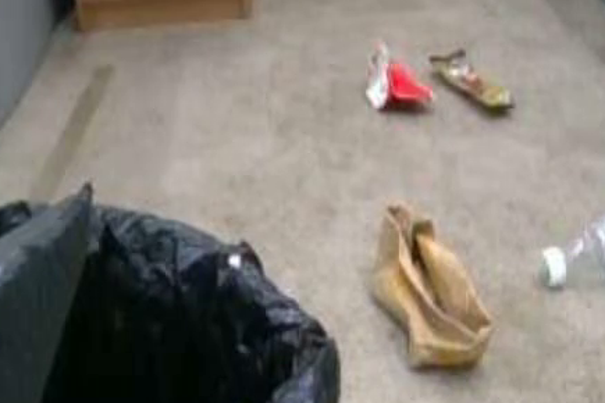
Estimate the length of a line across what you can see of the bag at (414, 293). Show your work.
Actual span ≈ 9.1 cm
Edge pixels: (386, 309), (463, 268)
Span in pixels = √((463 - 386)² + (309 - 268)²) = 87 px
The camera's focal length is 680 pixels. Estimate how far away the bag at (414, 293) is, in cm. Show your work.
Distance = focal length × actual span / span in pixels = 680 × 9.1 / 87 = 71.1 cm
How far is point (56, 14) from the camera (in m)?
1.598
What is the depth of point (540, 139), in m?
1.044
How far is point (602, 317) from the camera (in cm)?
72.5
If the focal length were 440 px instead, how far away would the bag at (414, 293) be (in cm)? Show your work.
Distance = focal length × actual span / span in pixels = 440 × 9.1 / 87 = 46.0 cm
